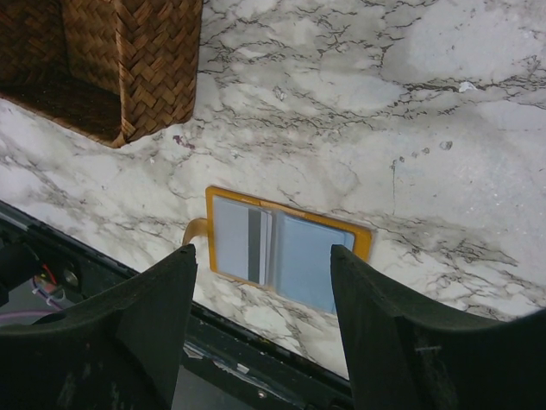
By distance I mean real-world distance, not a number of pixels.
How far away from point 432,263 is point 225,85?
8.53 inches

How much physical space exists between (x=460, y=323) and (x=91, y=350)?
0.070 metres

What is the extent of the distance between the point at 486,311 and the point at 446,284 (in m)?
0.036

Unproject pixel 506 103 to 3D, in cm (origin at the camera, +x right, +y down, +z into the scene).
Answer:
(13.9, -6.0, 19.7)

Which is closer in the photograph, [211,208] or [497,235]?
[497,235]

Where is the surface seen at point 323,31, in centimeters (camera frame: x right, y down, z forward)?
(3.3, -11.5, 22.3)

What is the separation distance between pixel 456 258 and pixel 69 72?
0.390 metres

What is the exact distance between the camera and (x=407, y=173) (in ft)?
0.791

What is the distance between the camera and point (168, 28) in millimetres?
225

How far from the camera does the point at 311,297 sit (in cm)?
32.1

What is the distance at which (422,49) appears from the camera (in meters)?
0.204

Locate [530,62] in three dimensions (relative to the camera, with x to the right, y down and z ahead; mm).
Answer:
(143, -79, 185)

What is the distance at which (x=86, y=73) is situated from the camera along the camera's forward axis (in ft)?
1.064

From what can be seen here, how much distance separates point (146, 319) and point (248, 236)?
0.233 meters

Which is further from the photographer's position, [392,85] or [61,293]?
[61,293]

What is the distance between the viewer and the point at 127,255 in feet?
1.452

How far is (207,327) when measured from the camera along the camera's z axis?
44.1 cm

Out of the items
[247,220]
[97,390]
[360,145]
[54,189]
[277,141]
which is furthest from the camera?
[54,189]

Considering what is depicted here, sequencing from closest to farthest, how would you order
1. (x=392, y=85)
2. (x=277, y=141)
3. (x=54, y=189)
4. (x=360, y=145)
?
(x=392, y=85) → (x=360, y=145) → (x=277, y=141) → (x=54, y=189)

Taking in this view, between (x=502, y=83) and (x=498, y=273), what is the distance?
0.442ft

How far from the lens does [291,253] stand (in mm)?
309

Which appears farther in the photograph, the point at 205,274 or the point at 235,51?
the point at 205,274

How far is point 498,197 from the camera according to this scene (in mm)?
222
